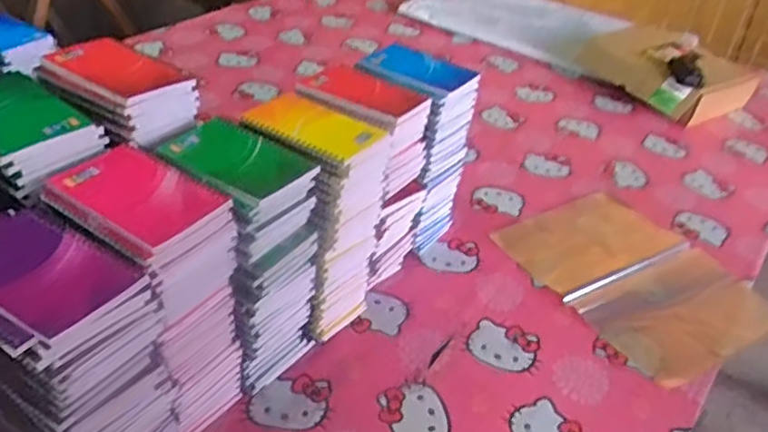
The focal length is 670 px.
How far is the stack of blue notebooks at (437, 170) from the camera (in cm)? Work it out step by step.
Edges: (378, 48), (438, 239)
Real span ≈ 26.5 cm
Span in the image = √((438 − 378)² + (239 − 48)²) = 200 px
Depth = focal length × real span ÷ span in the image = 670 × 26.5 ÷ 200 = 88.8 cm
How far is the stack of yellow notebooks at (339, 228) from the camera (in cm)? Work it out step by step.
Edges: (282, 94), (357, 316)
Real span ≈ 25.6 cm
Span in the image = √((357 − 282)² + (316 − 94)²) = 234 px
Depth = focal length × real span ÷ span in the image = 670 × 25.6 ÷ 234 = 73.3 cm
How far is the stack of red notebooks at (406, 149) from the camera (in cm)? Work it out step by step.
Edges: (325, 68), (400, 267)
Real span ≈ 25.6 cm
Span in the image = √((400 − 325)² + (267 − 68)²) = 213 px
Depth = focal length × real span ÷ span in the image = 670 × 25.6 ÷ 213 = 80.5 cm
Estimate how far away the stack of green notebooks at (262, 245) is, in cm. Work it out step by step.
Edges: (212, 118), (301, 356)
Real span ≈ 25.9 cm
Span in the image = √((301 − 212)² + (356 − 118)²) = 254 px
Depth = focal length × real span ÷ span in the image = 670 × 25.9 ÷ 254 = 68.3 cm
